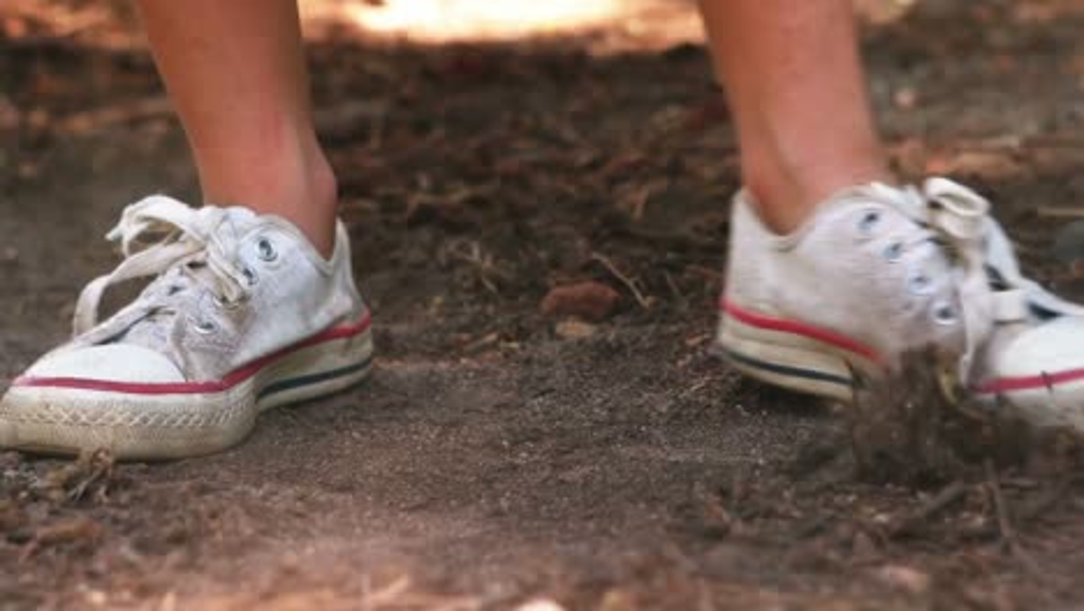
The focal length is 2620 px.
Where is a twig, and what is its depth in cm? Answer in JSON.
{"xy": [1008, 521], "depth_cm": 128.2}
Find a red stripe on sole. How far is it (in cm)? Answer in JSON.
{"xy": [193, 387], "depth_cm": 144.5}
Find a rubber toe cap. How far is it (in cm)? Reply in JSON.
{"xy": [110, 364], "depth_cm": 143.5}
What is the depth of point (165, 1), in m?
1.504
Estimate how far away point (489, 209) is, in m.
1.965
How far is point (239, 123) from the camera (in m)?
1.513
